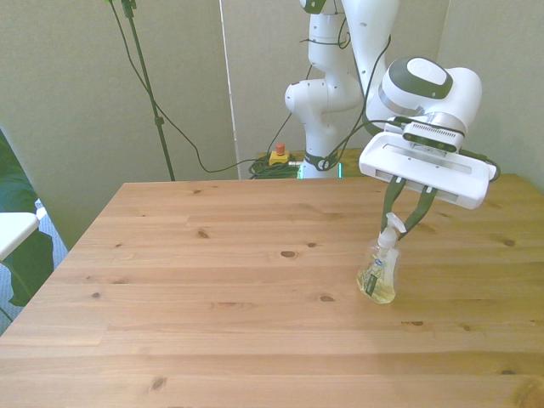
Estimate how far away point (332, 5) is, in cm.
80.9
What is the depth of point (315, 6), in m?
0.806
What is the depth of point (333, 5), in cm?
80.9
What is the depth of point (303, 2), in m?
0.817
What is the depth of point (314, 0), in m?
0.790
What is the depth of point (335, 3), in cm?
80.4
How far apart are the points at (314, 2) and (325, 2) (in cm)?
2.7
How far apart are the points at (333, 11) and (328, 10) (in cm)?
1.5
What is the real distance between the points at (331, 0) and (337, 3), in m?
0.020
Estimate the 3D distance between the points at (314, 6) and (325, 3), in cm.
2.9
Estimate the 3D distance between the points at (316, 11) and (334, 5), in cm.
4.5
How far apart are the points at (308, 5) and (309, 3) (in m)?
0.006
